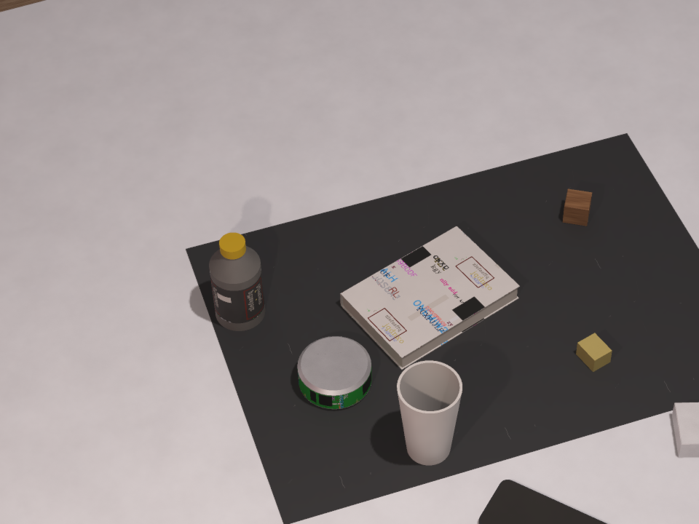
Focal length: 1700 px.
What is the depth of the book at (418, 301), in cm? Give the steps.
Physical size ≈ 18.0 cm
Endpoints: (367, 333), (490, 258)
Apparent size = √((490 - 367)² + (333 - 258)²) = 144 px
Depth = focal length × physical size / apparent size = 1700 × 18.0 / 144 = 212.5 cm
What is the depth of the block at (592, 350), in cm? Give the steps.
Physical size ≈ 3.8 cm
Endpoints: (583, 340), (605, 364)
Apparent size = √((605 - 583)² + (364 - 340)²) = 33 px
Depth = focal length × physical size / apparent size = 1700 × 3.8 / 33 = 195.8 cm
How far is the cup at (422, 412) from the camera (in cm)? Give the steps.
Physical size ≈ 6.2 cm
Endpoints: (401, 416), (458, 408)
Apparent size = √((458 - 401)² + (416 - 408)²) = 58 px
Depth = focal length × physical size / apparent size = 1700 × 6.2 / 58 = 181.7 cm
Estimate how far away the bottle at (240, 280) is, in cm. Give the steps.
Physical size ≈ 5.9 cm
Endpoints: (211, 284), (261, 278)
Apparent size = √((261 - 211)² + (284 - 278)²) = 50 px
Depth = focal length × physical size / apparent size = 1700 × 5.9 / 50 = 200.6 cm
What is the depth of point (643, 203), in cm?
214.4
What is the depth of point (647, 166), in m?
2.186
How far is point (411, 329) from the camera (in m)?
1.993
